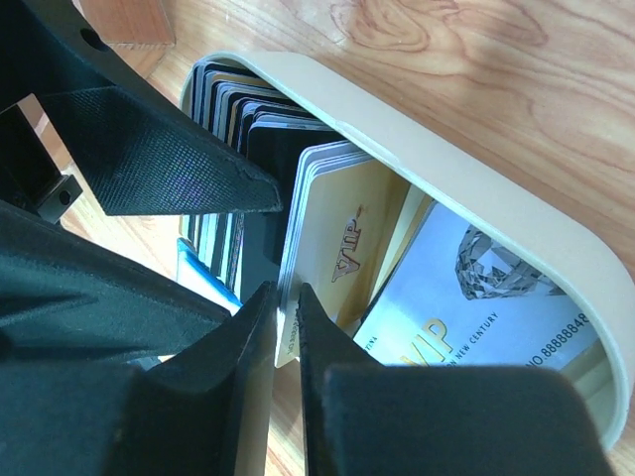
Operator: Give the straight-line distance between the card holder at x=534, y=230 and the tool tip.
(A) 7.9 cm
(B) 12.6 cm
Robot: A
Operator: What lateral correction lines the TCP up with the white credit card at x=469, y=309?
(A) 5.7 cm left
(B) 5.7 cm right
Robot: B
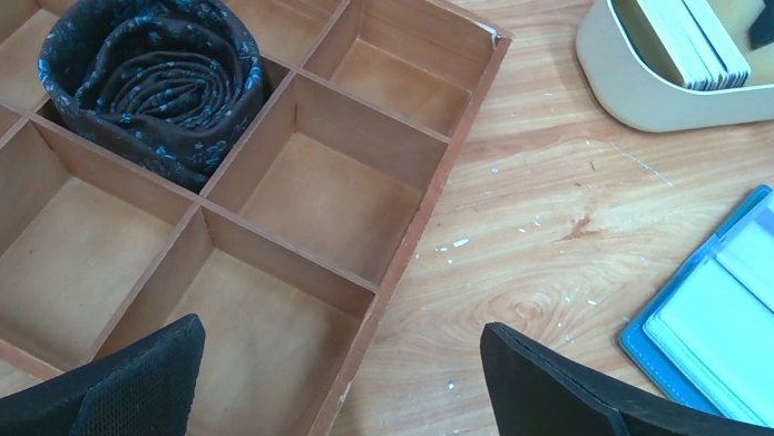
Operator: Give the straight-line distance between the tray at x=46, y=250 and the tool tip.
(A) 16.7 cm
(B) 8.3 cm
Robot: A
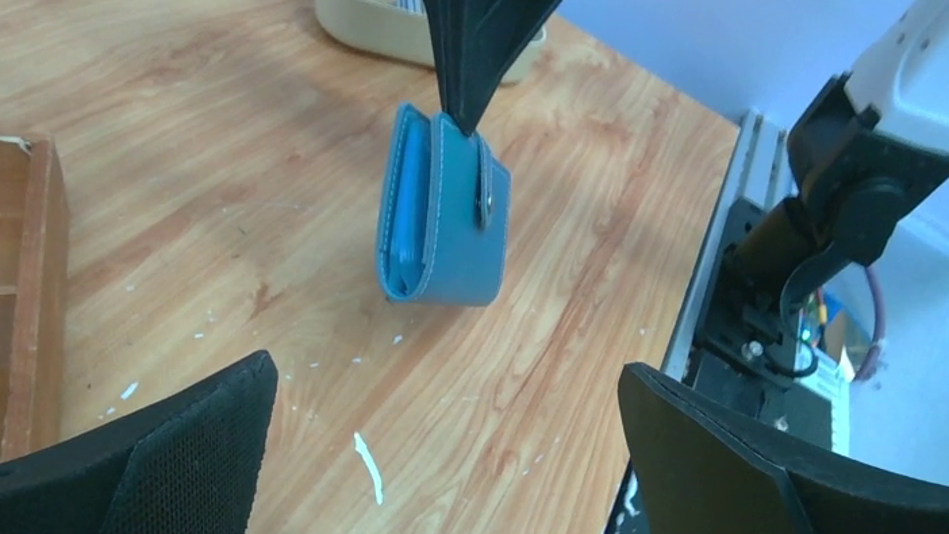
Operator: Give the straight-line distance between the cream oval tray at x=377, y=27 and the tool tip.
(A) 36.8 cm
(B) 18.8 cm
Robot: A
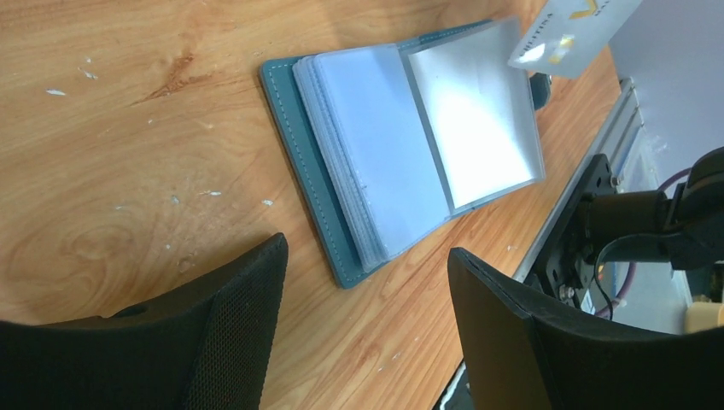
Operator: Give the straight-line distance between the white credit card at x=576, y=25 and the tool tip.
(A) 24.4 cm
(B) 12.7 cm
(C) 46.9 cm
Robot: B
